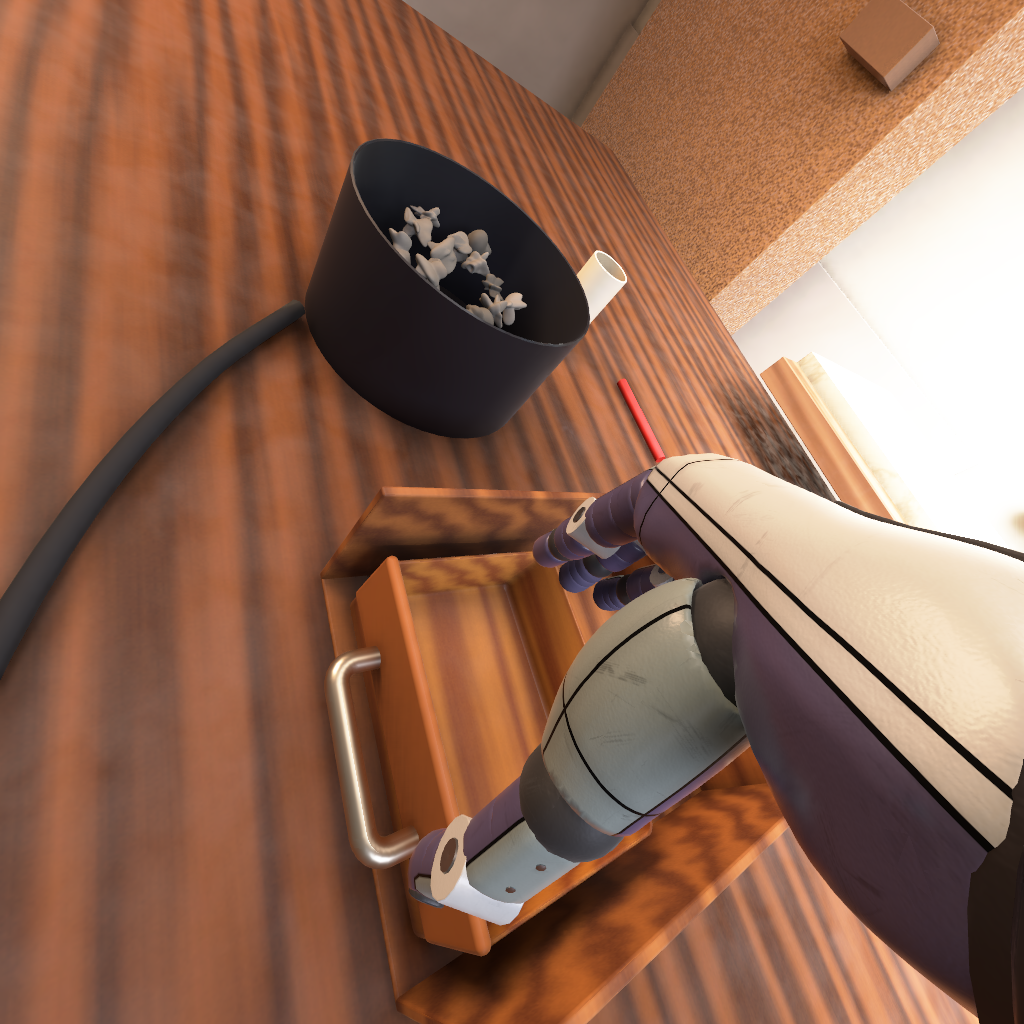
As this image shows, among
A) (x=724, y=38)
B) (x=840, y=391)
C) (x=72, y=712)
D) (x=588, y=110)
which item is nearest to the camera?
(x=72, y=712)

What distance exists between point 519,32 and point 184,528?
2.60m

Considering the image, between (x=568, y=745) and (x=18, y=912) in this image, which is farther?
(x=18, y=912)

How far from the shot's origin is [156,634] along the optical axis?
29.0 centimetres

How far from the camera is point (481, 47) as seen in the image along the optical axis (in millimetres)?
2008

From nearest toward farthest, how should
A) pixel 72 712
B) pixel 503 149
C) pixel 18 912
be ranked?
pixel 18 912, pixel 72 712, pixel 503 149

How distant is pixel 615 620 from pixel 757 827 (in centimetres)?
34.0

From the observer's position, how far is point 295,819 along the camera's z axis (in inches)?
11.18

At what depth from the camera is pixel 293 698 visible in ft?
1.03

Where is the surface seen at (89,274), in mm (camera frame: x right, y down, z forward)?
(-326, -183, 379)

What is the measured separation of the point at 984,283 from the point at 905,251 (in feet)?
0.72

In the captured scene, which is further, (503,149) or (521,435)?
(503,149)

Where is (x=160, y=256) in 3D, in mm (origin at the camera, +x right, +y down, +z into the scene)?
(-303, -220, 423)

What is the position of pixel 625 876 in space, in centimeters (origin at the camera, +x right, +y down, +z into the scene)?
(7.5, 24.0, 32.4)

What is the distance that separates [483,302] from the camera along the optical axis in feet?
1.61

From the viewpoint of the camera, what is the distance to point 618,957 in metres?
0.23

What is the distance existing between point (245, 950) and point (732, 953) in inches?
14.84

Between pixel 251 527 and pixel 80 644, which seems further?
pixel 251 527

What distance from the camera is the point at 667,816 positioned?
1.384 feet

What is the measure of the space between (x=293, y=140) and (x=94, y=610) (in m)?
0.63

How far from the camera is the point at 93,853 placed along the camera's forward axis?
23.4cm

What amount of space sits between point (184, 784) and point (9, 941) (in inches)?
2.99

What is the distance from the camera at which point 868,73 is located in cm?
117.6
